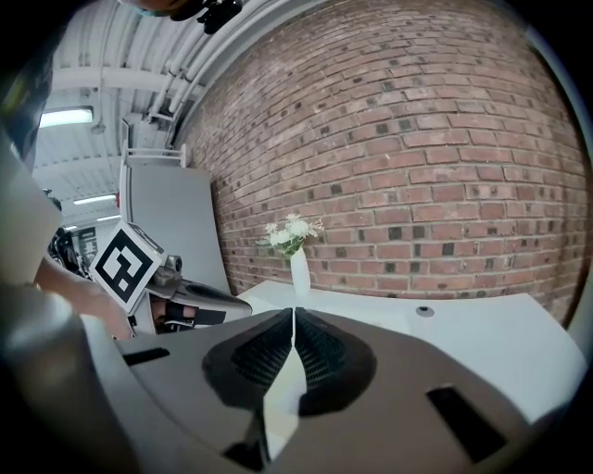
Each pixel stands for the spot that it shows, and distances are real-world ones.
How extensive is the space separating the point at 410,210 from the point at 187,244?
3.413 feet

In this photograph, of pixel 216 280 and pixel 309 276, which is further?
pixel 216 280

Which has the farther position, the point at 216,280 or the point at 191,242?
the point at 216,280

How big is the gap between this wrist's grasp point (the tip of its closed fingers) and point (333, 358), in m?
0.056

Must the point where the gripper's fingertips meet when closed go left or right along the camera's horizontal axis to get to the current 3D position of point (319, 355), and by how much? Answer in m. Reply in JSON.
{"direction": "right", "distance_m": 0.021}

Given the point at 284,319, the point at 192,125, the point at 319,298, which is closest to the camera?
the point at 284,319

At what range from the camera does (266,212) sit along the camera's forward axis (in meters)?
0.676

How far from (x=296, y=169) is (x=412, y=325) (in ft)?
2.170

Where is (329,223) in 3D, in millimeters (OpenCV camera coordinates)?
(124, -53, 516)

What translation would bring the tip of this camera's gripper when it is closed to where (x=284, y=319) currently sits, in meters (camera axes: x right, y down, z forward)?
(-0.001, 0.007, -0.013)

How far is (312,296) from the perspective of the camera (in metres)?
0.534

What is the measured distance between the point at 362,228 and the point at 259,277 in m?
0.619

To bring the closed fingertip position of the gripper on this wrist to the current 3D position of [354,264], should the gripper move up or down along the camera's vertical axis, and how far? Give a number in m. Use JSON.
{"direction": "down", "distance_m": 0.046}

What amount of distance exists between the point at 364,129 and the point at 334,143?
4.54 inches

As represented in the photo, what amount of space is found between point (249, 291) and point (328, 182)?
601 mm

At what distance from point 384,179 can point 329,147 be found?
0.229m

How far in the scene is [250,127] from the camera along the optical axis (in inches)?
25.01

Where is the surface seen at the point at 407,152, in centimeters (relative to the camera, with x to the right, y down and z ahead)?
(34.5, -26.6, 32.8)

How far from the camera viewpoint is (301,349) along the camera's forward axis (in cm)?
8.8

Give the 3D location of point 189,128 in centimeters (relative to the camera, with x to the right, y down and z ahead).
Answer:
(-120.6, -123.8, 110.3)

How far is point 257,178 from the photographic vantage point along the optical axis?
0.671 metres

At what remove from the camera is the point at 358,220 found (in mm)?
457

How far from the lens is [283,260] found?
0.673 metres

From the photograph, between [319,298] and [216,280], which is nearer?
[319,298]

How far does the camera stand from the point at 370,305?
41.0 centimetres

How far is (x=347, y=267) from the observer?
1.659 ft

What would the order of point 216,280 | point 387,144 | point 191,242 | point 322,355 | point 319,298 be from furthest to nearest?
point 216,280 → point 191,242 → point 319,298 → point 387,144 → point 322,355
